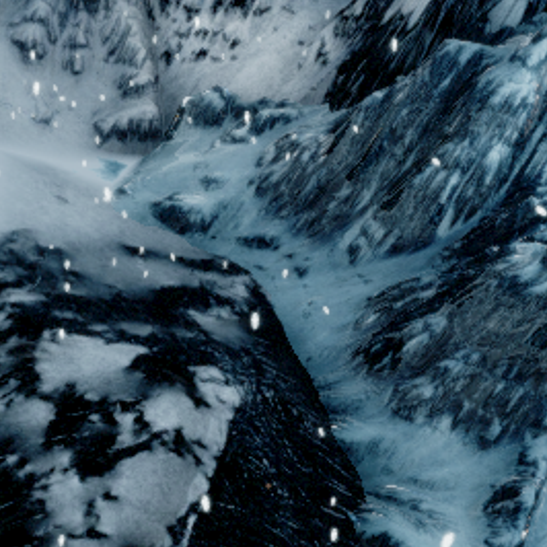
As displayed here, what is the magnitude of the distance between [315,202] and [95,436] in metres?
5.95

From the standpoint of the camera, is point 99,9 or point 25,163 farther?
point 99,9

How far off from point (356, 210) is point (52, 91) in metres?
5.69

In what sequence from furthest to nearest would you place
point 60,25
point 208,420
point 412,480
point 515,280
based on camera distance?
1. point 60,25
2. point 515,280
3. point 412,480
4. point 208,420

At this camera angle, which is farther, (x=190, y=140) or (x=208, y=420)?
(x=190, y=140)

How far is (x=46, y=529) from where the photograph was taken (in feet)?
16.7

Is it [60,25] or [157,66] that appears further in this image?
[157,66]

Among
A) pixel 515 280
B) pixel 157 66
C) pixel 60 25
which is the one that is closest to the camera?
pixel 515 280

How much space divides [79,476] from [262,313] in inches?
161

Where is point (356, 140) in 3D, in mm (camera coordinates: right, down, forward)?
(1282, -1892, 10583)

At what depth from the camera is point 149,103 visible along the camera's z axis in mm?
12446

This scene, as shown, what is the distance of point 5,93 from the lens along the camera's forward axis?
37.9ft

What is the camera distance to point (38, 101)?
11792 millimetres

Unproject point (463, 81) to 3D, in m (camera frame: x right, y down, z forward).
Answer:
(2.78, -2.66, 10.27)

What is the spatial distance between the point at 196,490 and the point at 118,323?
257 centimetres

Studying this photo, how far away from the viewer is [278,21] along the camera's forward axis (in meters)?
13.0

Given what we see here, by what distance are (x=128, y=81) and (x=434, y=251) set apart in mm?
6298

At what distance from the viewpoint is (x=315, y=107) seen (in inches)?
477

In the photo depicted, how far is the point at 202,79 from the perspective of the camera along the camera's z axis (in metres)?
12.9

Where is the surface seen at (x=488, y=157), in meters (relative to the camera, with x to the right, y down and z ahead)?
(3.06, -1.54, 9.79)

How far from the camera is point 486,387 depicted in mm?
7775

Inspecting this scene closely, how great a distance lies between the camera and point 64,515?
519cm

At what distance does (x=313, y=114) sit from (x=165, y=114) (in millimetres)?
2787
